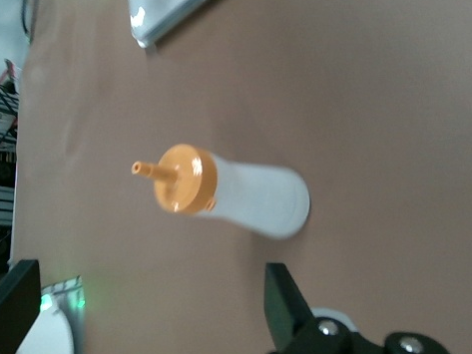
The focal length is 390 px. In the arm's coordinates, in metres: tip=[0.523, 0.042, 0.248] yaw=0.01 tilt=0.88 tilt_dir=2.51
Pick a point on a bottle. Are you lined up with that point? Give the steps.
Bottle: at (263, 198)
Where the gripper would land if it went straight down: (369, 268)
Gap right in the picture ~ -0.054 m
Gap up in the picture ~ 0.061 m
Picture right, in the arm's axes = (cos(yaw), sin(yaw)) = (cos(0.01), sin(0.01)) = (1.000, 0.010)
Picture up, in the arm's axes = (-sin(yaw), cos(yaw)) = (-0.010, 1.000)
Move = gap right * picture right + gap up * picture up = -0.054 * (1.000, 0.010) + 0.061 * (-0.010, 1.000) = (-0.055, 0.060) m
Goal = tip + move = (0.523, 0.042) + (-0.055, 0.060) = (0.468, 0.102) m
Length of the move = sqrt((-0.055)**2 + 0.060**2) = 0.081 m
Lined up (within 0.02 m)? 0.081 >= 0.02, so no
